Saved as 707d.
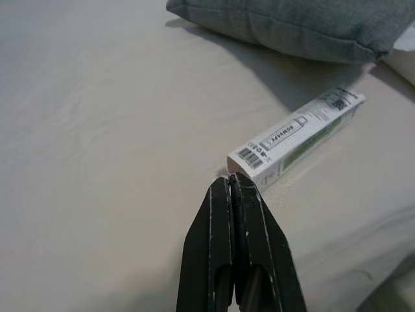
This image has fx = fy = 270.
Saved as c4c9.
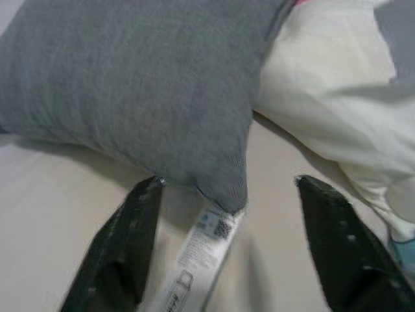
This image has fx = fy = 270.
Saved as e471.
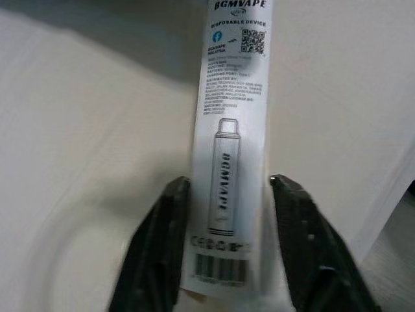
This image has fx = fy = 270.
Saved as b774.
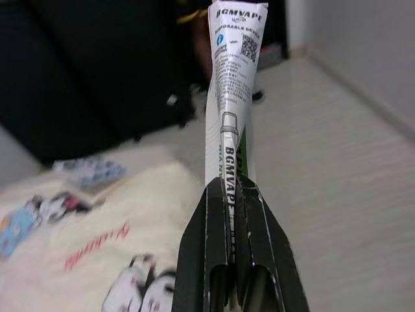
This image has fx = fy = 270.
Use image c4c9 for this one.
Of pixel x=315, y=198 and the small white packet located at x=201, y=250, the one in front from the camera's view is pixel x=315, y=198.
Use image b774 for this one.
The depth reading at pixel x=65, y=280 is 51 cm.
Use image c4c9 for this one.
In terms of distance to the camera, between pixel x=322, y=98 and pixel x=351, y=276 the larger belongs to pixel x=322, y=98.
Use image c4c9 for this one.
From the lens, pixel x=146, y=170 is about 16 cm away.
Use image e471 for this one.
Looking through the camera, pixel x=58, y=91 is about 17 cm away.
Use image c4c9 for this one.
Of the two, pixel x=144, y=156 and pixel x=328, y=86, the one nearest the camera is pixel x=144, y=156.
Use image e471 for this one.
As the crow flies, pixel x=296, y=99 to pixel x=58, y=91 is 14 cm.
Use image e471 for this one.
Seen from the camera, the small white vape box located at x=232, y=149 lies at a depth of 10 cm.
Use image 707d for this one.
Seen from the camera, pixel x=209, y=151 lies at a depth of 27 cm.
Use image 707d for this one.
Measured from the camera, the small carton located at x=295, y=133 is 23 cm away.
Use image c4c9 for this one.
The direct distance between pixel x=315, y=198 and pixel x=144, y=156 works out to 9 cm.
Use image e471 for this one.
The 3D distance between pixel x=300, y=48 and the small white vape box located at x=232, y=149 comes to 8 cm.
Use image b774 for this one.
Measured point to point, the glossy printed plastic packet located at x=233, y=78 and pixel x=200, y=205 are 6 cm apart.
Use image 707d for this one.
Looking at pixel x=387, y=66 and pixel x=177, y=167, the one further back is pixel x=387, y=66.
